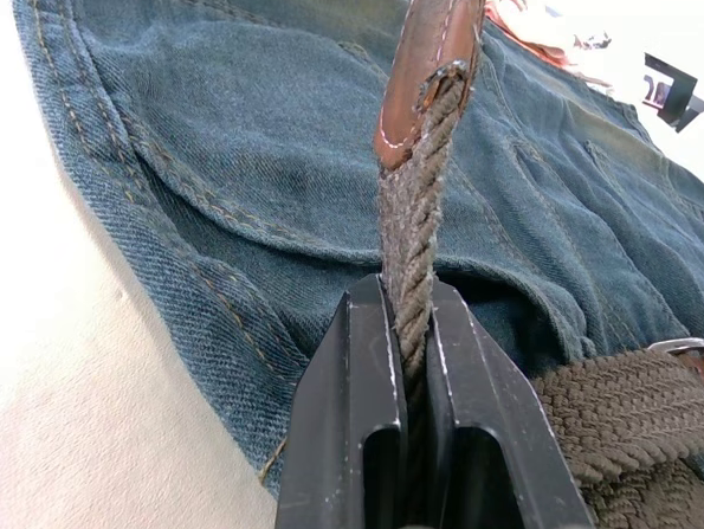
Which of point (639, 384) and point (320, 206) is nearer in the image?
point (639, 384)

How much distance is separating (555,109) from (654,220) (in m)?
0.109

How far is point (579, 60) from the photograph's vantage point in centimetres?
52.9

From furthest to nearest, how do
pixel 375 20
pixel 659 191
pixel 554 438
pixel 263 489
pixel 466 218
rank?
pixel 659 191, pixel 375 20, pixel 466 218, pixel 263 489, pixel 554 438

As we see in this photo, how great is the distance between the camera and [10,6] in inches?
5.91

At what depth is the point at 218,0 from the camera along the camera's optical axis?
0.705 ft

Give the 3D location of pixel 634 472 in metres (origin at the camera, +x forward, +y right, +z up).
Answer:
(0.099, 0.061, -0.045)

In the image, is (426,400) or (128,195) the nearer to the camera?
(426,400)

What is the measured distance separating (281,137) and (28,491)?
4.82 inches

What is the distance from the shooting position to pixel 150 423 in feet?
0.299

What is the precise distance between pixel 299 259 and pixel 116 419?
6.0 cm

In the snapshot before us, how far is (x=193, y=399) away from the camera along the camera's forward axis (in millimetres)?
94

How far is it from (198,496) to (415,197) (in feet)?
0.224

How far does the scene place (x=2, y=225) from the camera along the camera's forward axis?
102 mm

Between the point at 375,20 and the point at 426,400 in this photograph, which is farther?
the point at 375,20

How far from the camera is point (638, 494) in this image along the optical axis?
9.7cm

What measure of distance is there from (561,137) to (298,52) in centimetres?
19.7

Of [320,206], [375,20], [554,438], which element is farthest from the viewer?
[375,20]

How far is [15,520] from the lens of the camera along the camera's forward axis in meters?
0.075

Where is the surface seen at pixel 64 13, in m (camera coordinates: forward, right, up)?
(0.155, -0.097, 0.085)

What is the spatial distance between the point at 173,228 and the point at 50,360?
0.128ft

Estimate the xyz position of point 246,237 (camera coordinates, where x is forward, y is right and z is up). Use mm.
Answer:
(123, -28, 7)

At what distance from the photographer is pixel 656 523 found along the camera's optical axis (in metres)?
0.096
